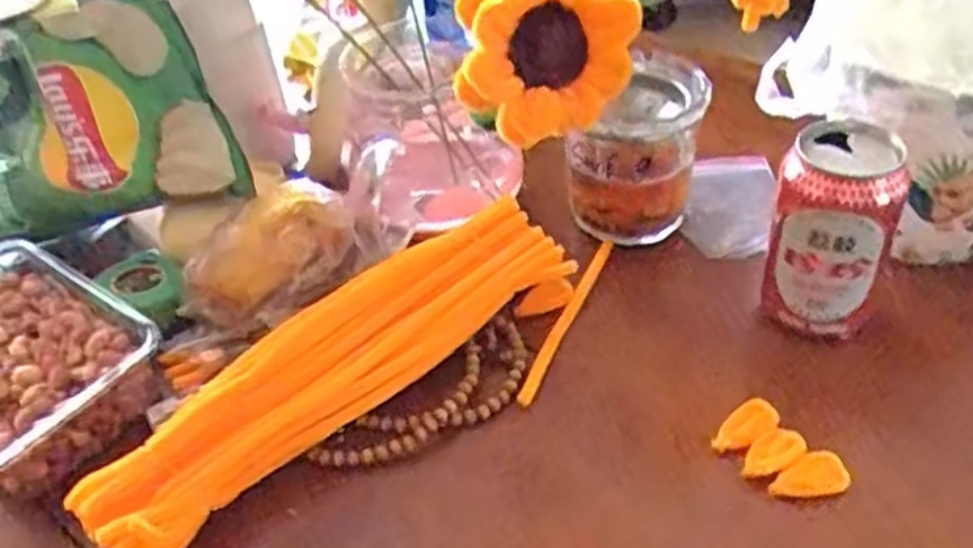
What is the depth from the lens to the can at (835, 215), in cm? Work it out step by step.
Opposite edges: (863, 121), (796, 330)
Physical size across the view ≈ 12.5 cm
Size in pixels = √((863 − 796)² + (330 − 121)²) = 219 px
Focal length ≈ 860 px
Distance from the camera = focal length × physical size ÷ size in pixels = 860 × 12.5 ÷ 219 = 49.1 cm
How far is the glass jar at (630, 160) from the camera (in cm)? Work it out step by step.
Opposite edges: (638, 49), (638, 246)
Physical size across the view ≈ 13.2 cm
Size in pixels = 246 − 49 = 197 px
Distance from the camera = focal length × physical size ÷ size in pixels = 860 × 13.2 ÷ 197 = 57.6 cm
